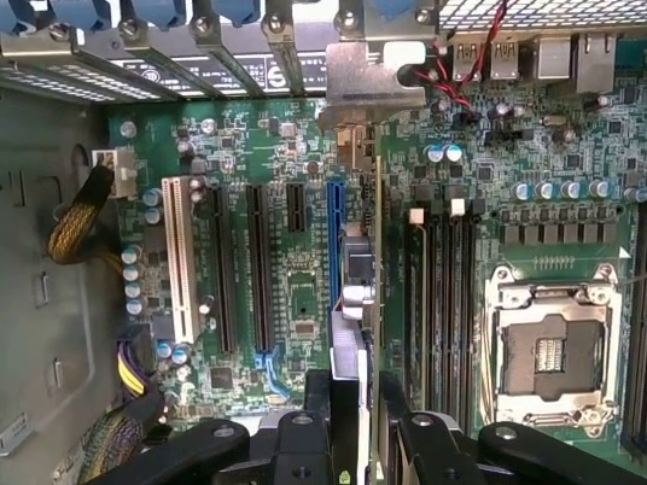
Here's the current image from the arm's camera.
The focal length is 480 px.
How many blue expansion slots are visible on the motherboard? One blue slot.
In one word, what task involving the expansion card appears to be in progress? Installation.
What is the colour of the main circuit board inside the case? The main circuit board is green.
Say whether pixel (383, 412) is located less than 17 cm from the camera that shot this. yes
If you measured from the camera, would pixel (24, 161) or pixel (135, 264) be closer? pixel (24, 161)
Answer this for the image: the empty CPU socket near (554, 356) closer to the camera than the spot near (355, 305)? no
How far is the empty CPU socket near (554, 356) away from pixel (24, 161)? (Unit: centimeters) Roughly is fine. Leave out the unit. 27
